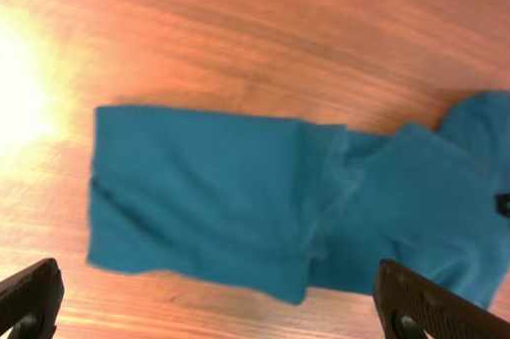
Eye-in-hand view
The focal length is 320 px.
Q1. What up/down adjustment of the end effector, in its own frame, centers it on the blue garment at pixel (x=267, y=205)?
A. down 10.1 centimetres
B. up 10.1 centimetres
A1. A

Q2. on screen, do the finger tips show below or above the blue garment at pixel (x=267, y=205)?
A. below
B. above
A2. A

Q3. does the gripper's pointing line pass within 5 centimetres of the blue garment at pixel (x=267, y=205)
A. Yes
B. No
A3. B

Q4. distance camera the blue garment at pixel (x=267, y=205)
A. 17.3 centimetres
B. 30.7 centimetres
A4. B

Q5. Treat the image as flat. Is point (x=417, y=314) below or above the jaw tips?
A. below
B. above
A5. A

